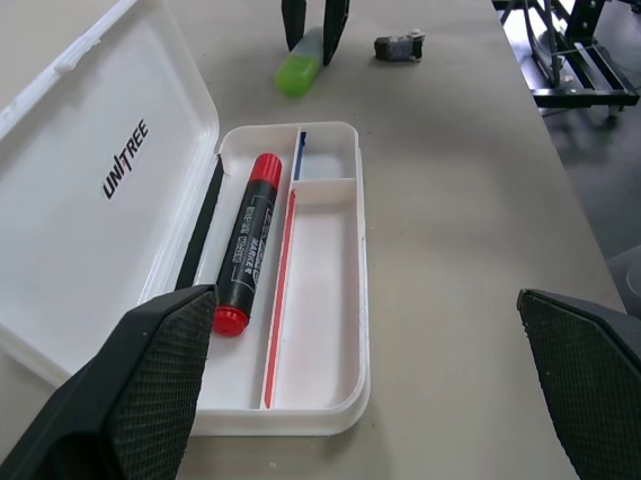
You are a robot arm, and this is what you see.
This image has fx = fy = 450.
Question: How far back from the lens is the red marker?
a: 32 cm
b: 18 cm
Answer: b: 18 cm

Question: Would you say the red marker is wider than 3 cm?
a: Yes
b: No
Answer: b: No

